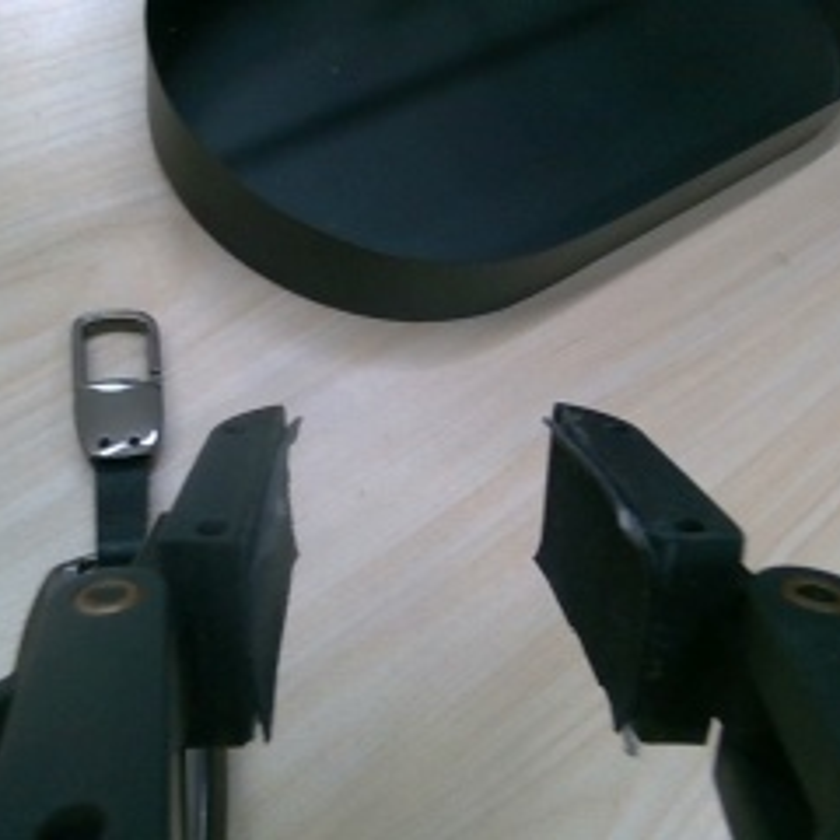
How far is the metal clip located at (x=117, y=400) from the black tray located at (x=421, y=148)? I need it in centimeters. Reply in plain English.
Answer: Roughly 12.9 centimetres.
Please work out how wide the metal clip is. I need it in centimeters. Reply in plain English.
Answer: I'd estimate 2.0 centimetres.
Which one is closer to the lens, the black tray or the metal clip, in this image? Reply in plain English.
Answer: That would be the metal clip.
